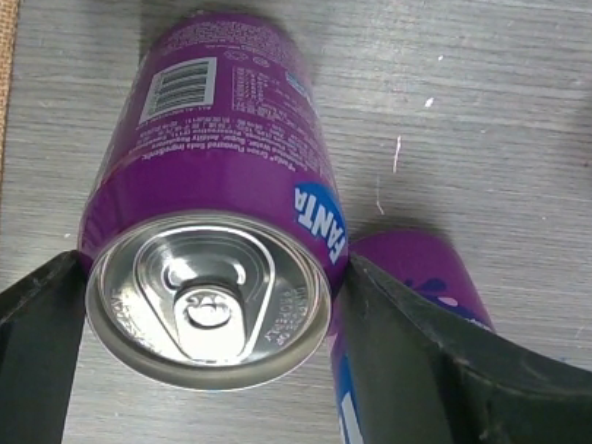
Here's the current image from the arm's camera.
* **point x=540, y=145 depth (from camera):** 24.1 centimetres
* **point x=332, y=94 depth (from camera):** 22.0 centimetres
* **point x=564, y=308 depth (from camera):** 30.1 centimetres
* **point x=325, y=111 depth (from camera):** 22.4 centimetres
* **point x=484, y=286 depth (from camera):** 28.9 centimetres
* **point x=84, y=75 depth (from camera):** 20.6 centimetres
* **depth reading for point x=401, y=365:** 10.0 centimetres
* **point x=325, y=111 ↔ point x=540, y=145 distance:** 8.8 centimetres
